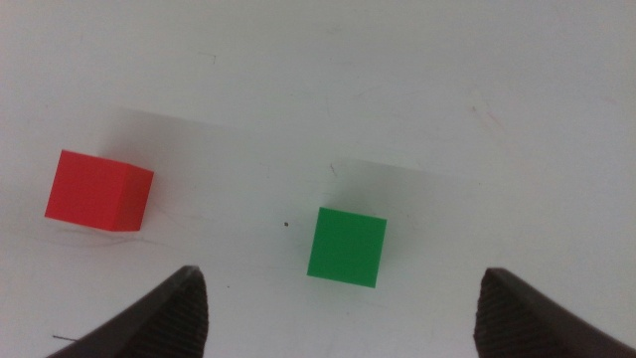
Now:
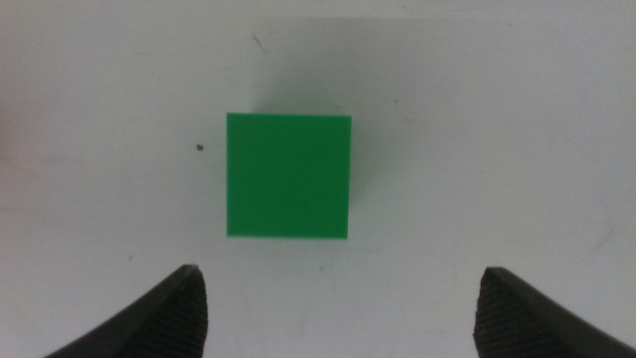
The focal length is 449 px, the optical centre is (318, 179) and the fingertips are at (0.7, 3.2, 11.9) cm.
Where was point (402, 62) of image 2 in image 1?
[415, 194]
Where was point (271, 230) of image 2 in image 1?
[332, 275]
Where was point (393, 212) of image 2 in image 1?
[399, 283]
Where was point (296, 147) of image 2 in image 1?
[355, 232]
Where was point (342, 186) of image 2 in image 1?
[377, 257]
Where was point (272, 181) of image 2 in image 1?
[338, 248]
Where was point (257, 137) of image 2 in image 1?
[335, 223]
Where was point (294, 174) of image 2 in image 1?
[351, 246]
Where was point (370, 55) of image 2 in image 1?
[397, 187]
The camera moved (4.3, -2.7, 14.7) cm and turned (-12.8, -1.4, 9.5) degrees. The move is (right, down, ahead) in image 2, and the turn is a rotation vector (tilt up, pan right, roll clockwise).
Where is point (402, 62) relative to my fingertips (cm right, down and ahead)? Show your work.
In image 1: (415, 194)
Lens distortion: small, but there's too little parallax to triangulate reliably
Estimated depth: about 22.8 cm
Right of the camera = (x - centre x) * depth / focal length = (402 - 318) * 22.8 / 449 = 4.3 cm
Down from the camera = (y - centre y) * depth / focal length = (62 - 179) * 22.8 / 449 = -5.9 cm
Offset = (right, down, depth) - fingertips = (4.3, -5.9, 22.8) - (0.7, 3.2, 11.9) = (3.6, -9.1, 10.9) cm
Would the fingertips close on that exact spot? no
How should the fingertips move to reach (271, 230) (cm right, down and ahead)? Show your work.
In image 1: (332, 275)
Lens distortion: small
Without the rotation = (332, 275) rotated by (12.8, 1.4, -9.5) degrees = (350, 169)
Shift in x = 350 - 271 = 79 px
Pixels from centre = 350 - 318 = 32 px
Depth = (focal length * move right - pixels from centre * move ahead) / shift = (449 * 4.3 - 32 * 14.7) / 79 = (1930.7 - 470.4) / 79 = 1460.3 / 79 = 18.5 cm
Right of the camera = (x - centre x) * depth / focal length = (271 - 318) * 18.5 / 449 = -1.9 cm
Down from the camera = (y - centre y) * depth / focal length = (230 - 179) * 18.5 / 449 = 2.1 cm
Offset = (right, down, depth) - fingertips = (-1.9, 2.1, 18.5) - (0.7, 3.2, 11.9) = (-2.6, -1.1, 6.6) cm
Would the fingertips close on that exact spot? no
